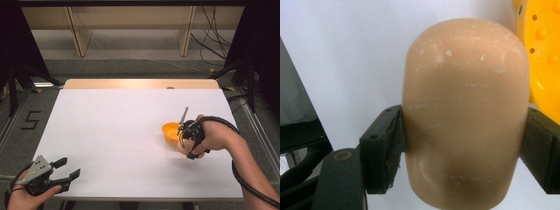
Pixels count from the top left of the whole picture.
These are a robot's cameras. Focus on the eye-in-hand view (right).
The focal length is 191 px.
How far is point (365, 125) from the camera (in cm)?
18.5
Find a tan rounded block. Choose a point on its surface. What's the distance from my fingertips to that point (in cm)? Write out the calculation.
Where the fingertips would meet: pixel (455, 116), depth ≈ 11.2 cm
Tan rounded block: pixel (465, 109), depth ≈ 7.2 cm
Ahead = object depth - fingertip depth = 7.2 - 11.2 = -4.0 cm
Right of the fingertips ≈ 0.1 cm
Down from the fingertips ≈ -0.5 cm
Distance = √(ahead² + right² + down²) = √((-4.0)² + 0.1² + (-0.5)²) = 4.0 cm
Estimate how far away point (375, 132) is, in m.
0.069
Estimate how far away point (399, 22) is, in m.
0.163
